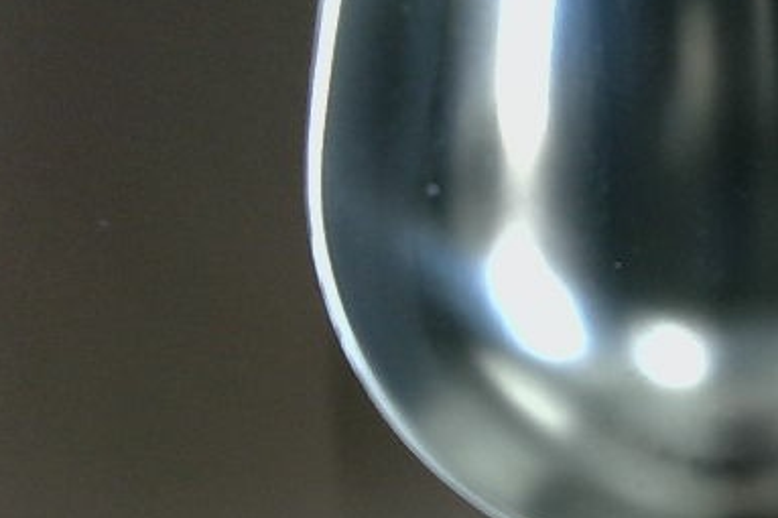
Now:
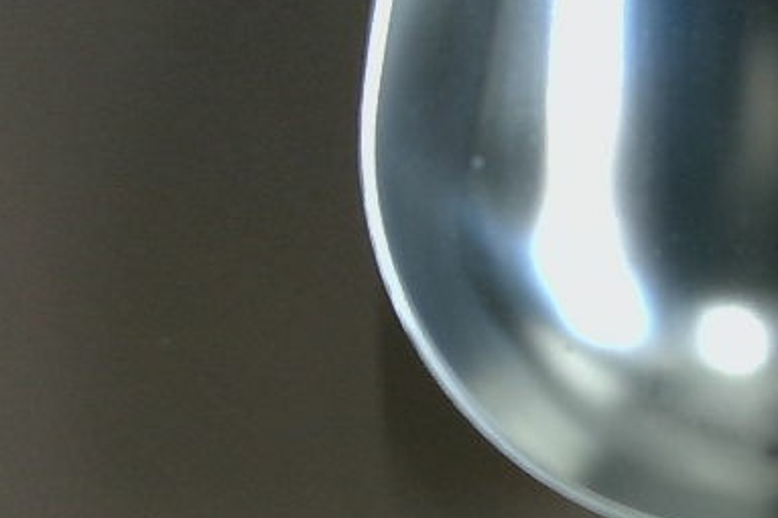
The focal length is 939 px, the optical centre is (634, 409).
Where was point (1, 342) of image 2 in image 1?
out of view
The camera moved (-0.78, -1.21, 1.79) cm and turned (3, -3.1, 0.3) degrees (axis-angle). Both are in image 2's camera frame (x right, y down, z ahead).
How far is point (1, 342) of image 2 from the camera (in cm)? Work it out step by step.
Same point in image 1: out of view, so can't triangulate
Depth by eye ≈ 15.1 cm
